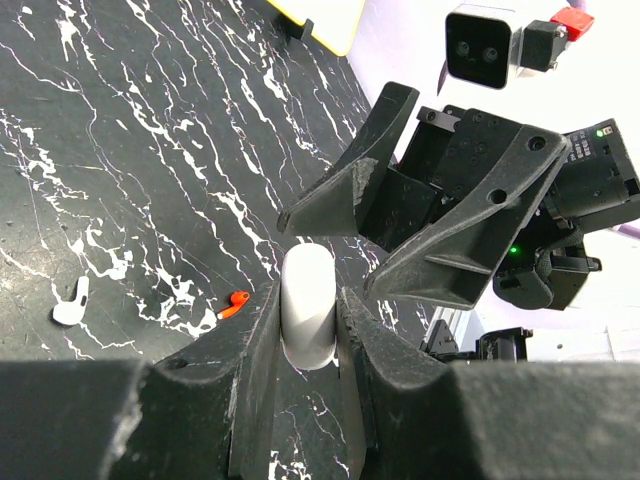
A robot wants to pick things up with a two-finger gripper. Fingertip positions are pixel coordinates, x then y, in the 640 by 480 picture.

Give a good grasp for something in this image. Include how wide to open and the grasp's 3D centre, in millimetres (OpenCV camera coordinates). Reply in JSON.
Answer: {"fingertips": [[43, 287], [99, 310]], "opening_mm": 36, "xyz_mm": [-153, 36, 247]}

